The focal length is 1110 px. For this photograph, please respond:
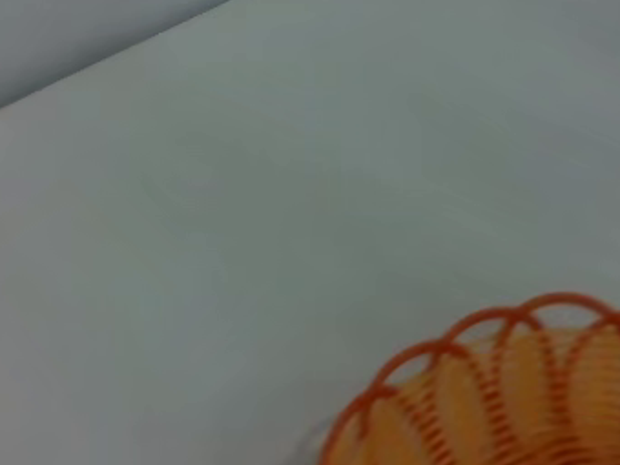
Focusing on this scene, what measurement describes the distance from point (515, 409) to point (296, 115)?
0.169 meters

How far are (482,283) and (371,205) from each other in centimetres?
5.4

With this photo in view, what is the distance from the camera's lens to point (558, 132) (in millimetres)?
505

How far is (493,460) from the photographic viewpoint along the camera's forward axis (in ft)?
1.175

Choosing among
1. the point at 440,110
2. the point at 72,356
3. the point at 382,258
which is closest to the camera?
the point at 72,356

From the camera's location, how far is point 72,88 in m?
0.452

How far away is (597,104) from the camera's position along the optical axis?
0.526 m

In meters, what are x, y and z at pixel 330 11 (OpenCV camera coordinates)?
(0.010, -0.105, 0.536)

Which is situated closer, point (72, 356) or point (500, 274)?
point (72, 356)

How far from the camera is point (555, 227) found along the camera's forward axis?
455 mm

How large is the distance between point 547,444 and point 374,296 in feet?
0.269

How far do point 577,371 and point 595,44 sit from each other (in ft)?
0.812

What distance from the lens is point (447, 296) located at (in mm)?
414

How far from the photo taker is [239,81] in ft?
1.578

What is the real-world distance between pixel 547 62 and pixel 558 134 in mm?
55

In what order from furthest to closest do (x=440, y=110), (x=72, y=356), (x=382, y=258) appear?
(x=440, y=110) → (x=382, y=258) → (x=72, y=356)

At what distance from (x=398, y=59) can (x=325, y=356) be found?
0.188m

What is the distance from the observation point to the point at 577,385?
1.207 feet

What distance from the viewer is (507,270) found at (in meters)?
0.431

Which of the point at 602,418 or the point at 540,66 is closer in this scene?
the point at 602,418

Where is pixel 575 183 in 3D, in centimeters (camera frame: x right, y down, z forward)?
(11.3, -2.1, 47.9)

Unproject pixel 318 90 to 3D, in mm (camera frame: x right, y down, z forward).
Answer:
(4, -62, 489)

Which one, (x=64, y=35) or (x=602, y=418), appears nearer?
(x=602, y=418)
